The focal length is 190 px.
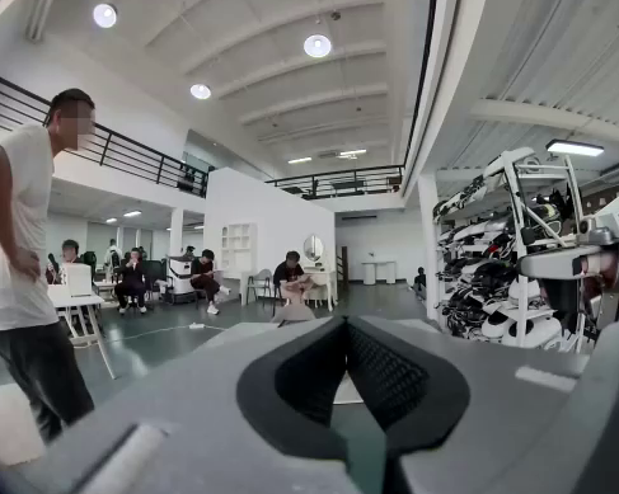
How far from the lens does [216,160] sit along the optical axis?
691.2 cm

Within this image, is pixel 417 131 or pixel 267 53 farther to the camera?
pixel 267 53

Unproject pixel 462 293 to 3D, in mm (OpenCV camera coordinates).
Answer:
(1463, 511, 1509)

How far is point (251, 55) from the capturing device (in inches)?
154.75

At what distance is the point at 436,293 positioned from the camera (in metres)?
2.621

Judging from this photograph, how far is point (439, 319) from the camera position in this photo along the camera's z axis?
259.5cm

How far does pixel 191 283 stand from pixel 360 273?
4851 millimetres

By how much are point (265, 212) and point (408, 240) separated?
461.5cm

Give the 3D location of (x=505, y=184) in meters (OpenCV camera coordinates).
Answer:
(1.234, -0.368, 0.791)

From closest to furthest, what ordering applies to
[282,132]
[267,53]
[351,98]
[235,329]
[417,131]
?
[235,329] → [417,131] → [267,53] → [351,98] → [282,132]

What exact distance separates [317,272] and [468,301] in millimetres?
2871

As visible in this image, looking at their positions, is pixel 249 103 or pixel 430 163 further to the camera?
pixel 249 103

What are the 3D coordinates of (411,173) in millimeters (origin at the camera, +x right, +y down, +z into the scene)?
(2152, -1566, 3509)

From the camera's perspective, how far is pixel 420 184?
2900mm

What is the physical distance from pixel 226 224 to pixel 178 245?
1509 millimetres

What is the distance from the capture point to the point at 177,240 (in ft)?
16.367

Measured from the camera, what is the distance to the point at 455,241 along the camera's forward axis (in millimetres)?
1764

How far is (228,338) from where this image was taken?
3.349ft

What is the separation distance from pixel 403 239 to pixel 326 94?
230.18 inches

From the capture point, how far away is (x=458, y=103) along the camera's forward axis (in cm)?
110.2

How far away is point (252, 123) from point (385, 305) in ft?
26.854

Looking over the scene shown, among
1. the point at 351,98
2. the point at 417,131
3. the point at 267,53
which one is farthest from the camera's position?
the point at 351,98

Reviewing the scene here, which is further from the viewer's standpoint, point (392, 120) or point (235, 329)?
point (392, 120)
